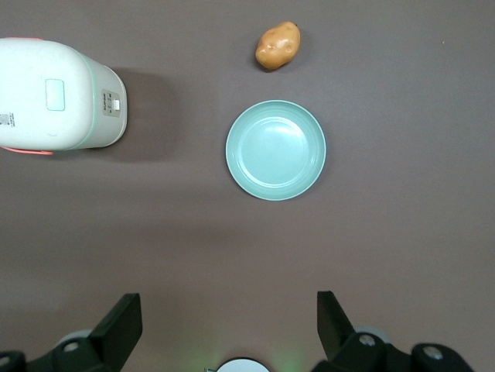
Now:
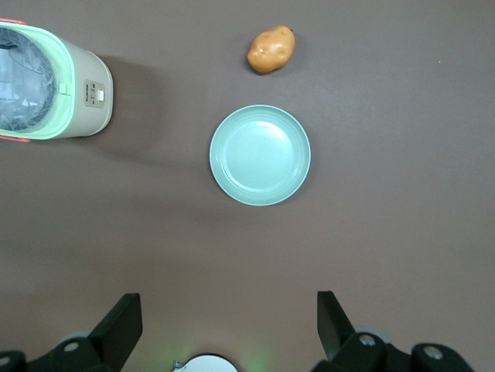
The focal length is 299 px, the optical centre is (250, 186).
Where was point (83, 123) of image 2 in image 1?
[102, 132]
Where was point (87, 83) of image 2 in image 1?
[104, 92]
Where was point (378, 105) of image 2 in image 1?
[387, 90]
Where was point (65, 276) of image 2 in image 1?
[90, 289]
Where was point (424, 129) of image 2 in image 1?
[435, 110]
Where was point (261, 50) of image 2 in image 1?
[268, 47]
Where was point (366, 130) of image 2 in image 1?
[378, 116]
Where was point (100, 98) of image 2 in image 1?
[117, 108]
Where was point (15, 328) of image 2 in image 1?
[44, 346]
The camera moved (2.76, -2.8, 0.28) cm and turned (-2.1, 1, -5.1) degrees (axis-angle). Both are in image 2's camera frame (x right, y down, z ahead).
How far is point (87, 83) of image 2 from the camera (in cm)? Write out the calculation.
Match in image 1: (104, 92)
Lens distortion: small
Corrected for the turn = (104, 92) rotated by (2.1, -1, 5.1) degrees = (105, 66)
Disparity in x = 105 − 87 = 18 px
Pixels from centre = 105 − 250 = -145 px
Depth = (focal length × move right − pixels from centre × move ahead) ÷ disparity = (299 × 2.76 − (-145) × 0.28) ÷ 18 = (825.24 − (-40.6)) ÷ 18 = 865.84 ÷ 18 = 48.1 cm
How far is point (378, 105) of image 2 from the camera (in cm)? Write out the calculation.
Match in image 1: (387, 90)
Lens distortion: small
Corrected for the turn = (387, 90) rotated by (2.1, -1, 5.1) degrees = (391, 91)
Disparity in y = 91 − 105 = -14 px
Pixels from centre = 91 − 186 = -95 px
Depth = (focal length × move down − pixels from centre × move ahead) ÷ disparity = (299 × (-2.8) − (-95) × 0.28) ÷ (-14) = (-837.2 − (-26.6)) ÷ (-14) = -810.6 ÷ (-14) = 57.9 cm
